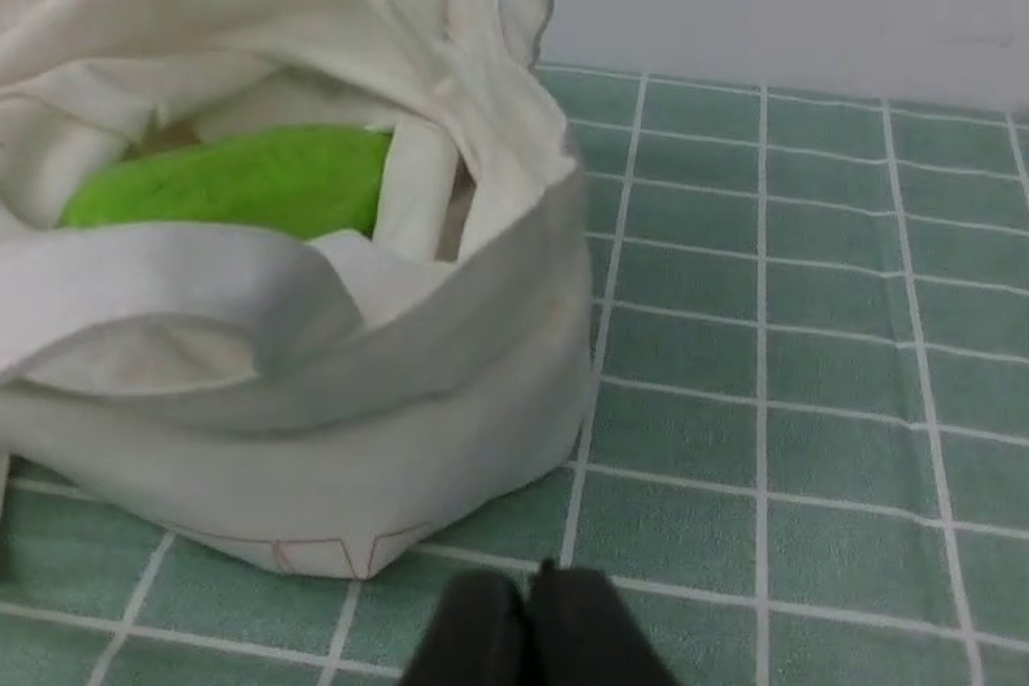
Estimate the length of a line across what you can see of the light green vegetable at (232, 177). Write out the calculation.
Actual size: about 8.6 cm
Opposite edges: (99, 170), (381, 185)
Size in the image = sqrt((381 - 99)^2 + (185 - 170)^2) = 282 px
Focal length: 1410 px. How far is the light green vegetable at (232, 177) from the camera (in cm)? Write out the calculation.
Distance from the camera = focal length * actual size / size in the image = 1410 * 8.6 / 282 = 43.0 cm
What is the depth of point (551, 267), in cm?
34.8
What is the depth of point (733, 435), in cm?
41.3
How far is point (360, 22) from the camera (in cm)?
44.5
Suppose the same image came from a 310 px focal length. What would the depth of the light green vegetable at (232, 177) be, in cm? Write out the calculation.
Distance from the camera = focal length * actual size / size in the image = 310 * 8.6 / 282 = 9.5 cm
